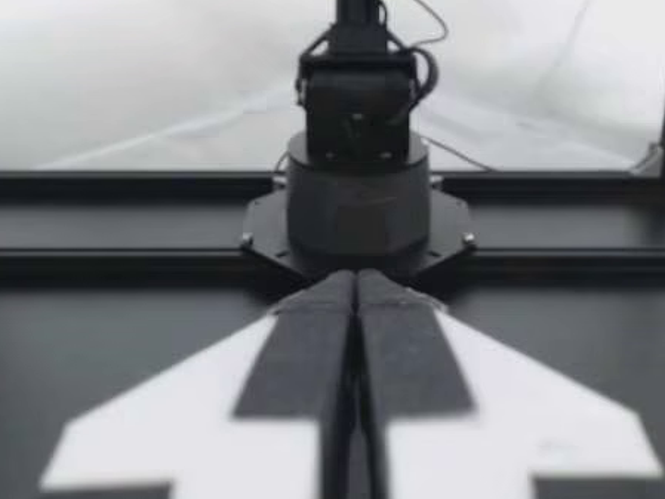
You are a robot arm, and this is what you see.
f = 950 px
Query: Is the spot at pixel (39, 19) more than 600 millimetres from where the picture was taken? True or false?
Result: true
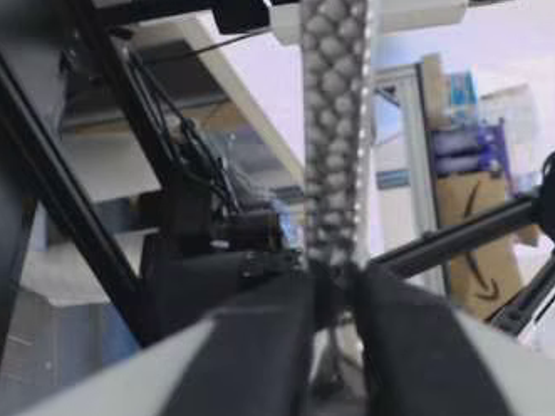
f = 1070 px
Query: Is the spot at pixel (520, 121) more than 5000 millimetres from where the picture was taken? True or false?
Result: false
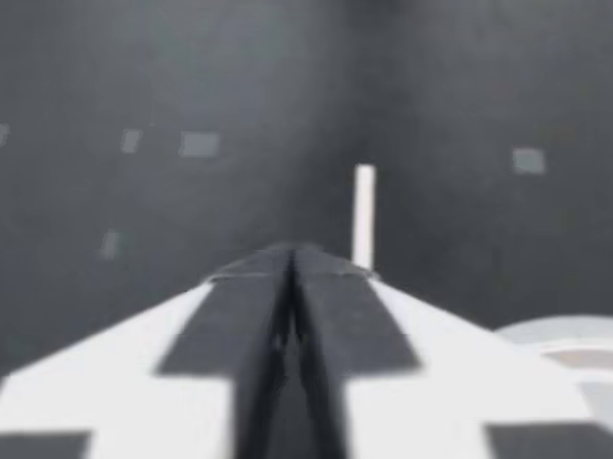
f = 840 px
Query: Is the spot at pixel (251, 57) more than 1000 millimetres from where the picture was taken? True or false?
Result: false
